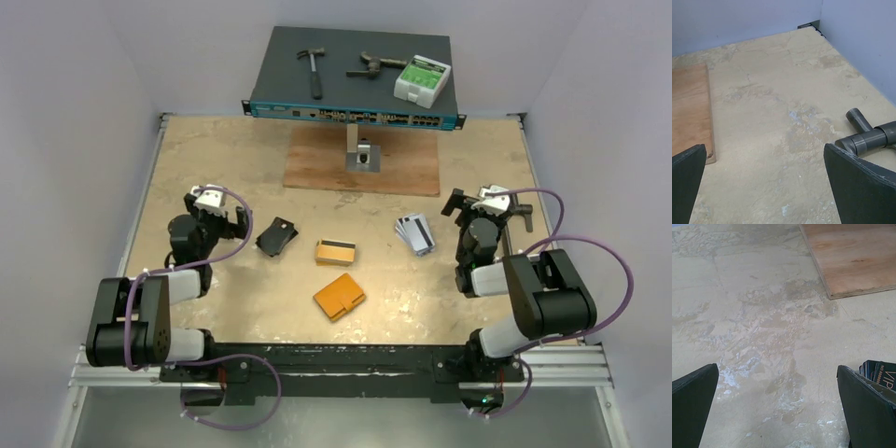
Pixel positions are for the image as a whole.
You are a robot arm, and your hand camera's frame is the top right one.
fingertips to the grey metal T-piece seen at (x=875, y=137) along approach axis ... 6.9 centimeters
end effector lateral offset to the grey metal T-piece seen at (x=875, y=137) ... 13.7 centimeters to the right
